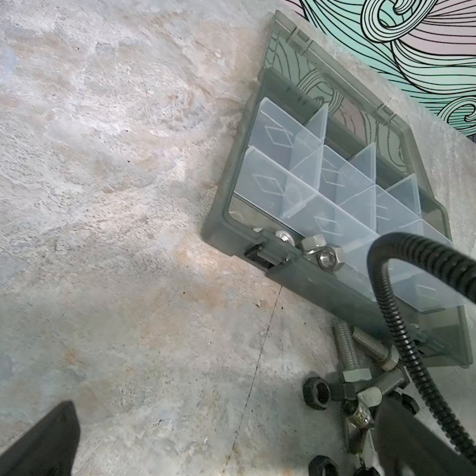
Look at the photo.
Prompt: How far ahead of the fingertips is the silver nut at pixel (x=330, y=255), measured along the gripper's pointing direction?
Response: about 21.4cm

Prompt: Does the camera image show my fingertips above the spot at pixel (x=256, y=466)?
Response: yes

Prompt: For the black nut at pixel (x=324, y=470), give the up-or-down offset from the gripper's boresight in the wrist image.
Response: down by 17.3cm

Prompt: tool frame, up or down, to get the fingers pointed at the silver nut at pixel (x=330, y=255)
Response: down

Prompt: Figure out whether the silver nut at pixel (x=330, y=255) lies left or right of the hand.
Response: right

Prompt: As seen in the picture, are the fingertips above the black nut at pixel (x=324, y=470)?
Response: yes

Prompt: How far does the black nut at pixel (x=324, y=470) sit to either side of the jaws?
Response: right by 7.6cm

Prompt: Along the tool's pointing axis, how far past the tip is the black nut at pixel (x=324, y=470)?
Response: about 7.8cm

